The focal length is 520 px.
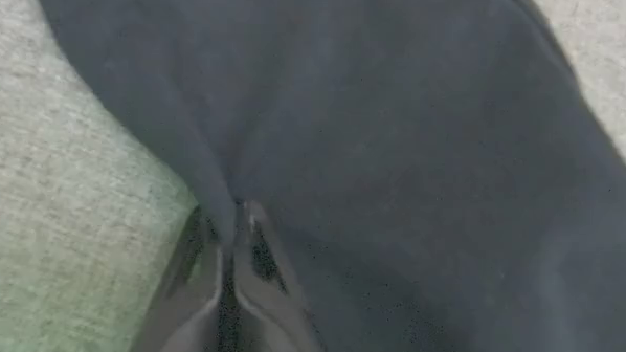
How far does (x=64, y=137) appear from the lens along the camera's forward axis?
3.76 inches

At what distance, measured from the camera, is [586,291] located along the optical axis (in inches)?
5.04

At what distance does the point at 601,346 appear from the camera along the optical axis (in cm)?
12.7

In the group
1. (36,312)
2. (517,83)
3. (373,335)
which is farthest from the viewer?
(517,83)

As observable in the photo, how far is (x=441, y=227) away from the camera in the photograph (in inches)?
4.68

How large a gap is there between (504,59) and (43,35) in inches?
4.24

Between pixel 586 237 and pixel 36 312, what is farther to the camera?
pixel 586 237

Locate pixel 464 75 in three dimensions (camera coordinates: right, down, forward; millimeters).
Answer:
(35, -24, 133)

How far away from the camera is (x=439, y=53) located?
0.132 m

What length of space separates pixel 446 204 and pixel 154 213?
64 mm

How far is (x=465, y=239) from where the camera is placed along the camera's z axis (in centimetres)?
11.9

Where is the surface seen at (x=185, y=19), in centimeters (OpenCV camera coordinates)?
(-2.8, -3.5, 11.0)

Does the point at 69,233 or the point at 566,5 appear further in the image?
the point at 566,5

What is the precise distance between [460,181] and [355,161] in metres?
0.025

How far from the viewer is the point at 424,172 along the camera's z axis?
0.403ft

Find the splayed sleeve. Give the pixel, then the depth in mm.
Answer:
(379, 136), 122 mm

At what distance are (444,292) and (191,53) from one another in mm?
73

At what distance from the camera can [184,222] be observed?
99mm
